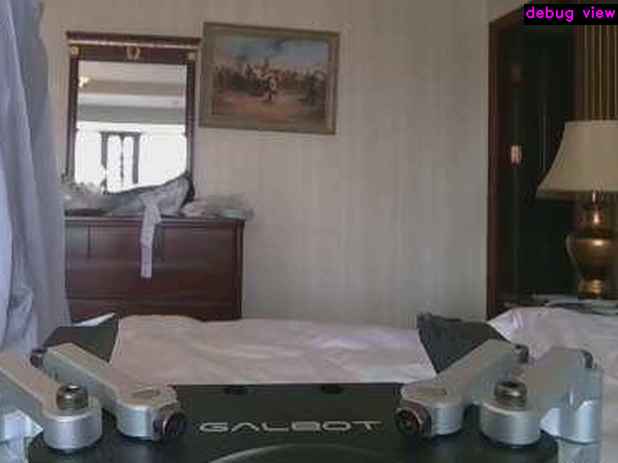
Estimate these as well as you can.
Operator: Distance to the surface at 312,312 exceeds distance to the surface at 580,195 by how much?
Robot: About 1.18 metres
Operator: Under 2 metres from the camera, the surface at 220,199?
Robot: No
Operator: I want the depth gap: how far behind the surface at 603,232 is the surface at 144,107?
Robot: About 0.79 metres
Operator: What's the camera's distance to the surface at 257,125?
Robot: About 3.83 metres
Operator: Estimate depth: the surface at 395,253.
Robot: About 4.09 metres
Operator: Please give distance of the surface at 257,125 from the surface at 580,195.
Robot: About 1.81 metres
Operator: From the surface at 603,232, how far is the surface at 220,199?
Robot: About 1.76 metres
